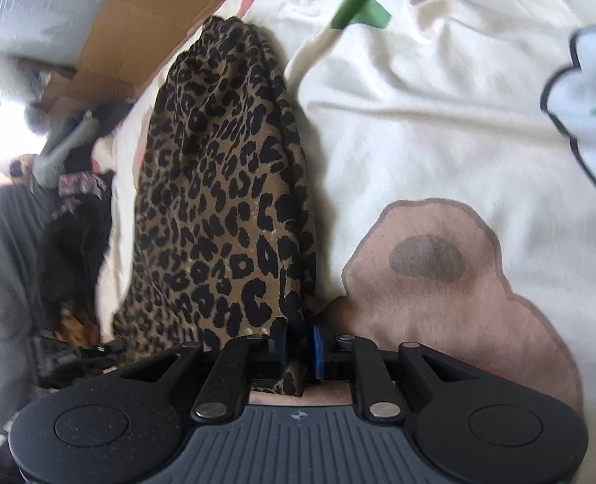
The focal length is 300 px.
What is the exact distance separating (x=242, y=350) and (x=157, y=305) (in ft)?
0.85

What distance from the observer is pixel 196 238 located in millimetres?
253

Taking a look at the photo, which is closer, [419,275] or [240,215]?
[419,275]

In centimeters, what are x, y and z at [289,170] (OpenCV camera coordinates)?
(-0.6, -4.6, 18.4)

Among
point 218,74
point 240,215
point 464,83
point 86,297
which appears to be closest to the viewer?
point 464,83

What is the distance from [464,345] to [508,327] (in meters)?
0.02

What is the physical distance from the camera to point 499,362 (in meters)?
0.09

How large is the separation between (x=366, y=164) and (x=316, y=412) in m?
0.13

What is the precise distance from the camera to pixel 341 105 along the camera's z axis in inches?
6.59

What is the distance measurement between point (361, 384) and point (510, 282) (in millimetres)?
81

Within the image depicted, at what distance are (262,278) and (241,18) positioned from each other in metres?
0.33

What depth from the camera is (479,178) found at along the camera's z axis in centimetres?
11.3

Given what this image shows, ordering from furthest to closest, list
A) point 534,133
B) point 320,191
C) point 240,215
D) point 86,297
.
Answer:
point 86,297
point 240,215
point 320,191
point 534,133

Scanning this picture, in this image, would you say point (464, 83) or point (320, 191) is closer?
point (464, 83)

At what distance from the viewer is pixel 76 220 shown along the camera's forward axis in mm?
536

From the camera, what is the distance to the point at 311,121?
0.609 feet

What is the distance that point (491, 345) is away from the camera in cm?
9.8

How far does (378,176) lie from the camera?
150mm

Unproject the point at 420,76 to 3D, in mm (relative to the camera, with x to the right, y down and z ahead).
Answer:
(66, -90, 132)

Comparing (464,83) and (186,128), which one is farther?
(186,128)

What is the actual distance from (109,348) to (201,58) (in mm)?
394

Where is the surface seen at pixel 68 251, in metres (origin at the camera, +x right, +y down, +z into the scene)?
(-0.518, 0.013, 0.519)

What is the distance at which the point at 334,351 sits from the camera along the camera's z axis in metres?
0.10
